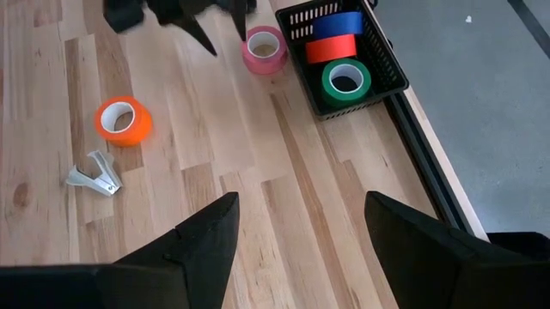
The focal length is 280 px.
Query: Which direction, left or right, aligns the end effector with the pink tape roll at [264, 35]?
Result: I'd say left.
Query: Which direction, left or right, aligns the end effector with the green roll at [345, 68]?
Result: I'd say right.
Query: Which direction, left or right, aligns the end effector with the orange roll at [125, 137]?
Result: I'd say left.
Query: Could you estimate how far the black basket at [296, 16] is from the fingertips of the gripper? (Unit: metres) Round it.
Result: Something like 0.32 m.
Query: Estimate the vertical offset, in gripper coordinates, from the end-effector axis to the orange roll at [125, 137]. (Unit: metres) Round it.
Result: You'd move 0.04 m down.
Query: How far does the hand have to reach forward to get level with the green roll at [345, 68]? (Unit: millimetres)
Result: 274 mm or so.
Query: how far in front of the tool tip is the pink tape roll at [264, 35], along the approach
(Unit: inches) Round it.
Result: Roughly 13 in.
